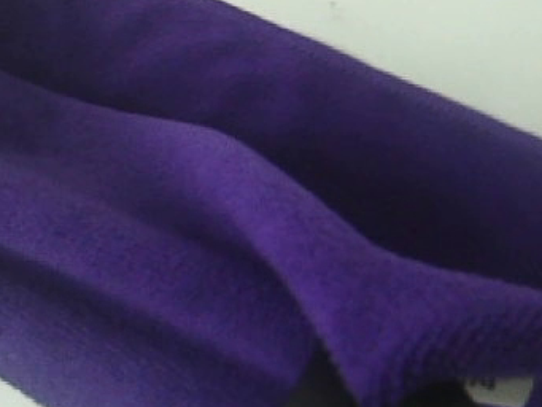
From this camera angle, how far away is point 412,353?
101 millimetres

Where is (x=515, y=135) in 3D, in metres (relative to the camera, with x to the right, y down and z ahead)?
(0.069, -0.019, 0.217)

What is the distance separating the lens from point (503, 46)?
0.225 m

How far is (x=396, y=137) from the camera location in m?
0.230

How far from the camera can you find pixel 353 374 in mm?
98

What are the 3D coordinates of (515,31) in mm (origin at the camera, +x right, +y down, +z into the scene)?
(71, -50, 224)

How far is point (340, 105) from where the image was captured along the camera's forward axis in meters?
0.238

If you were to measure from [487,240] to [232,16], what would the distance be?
10.9 centimetres

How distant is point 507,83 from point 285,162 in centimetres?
7.0

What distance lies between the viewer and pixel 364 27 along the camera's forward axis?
9.60 inches

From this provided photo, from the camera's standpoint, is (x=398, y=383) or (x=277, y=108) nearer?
(x=398, y=383)

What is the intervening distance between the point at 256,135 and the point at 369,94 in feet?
0.124

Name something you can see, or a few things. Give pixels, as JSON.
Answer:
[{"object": "folded cloth", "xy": [177, 201]}, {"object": "small white tag", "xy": [501, 387]}]

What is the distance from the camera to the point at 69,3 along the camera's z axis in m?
0.283

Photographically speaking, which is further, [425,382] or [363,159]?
[363,159]

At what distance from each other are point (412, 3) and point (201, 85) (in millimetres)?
72

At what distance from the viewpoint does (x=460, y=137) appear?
223 mm
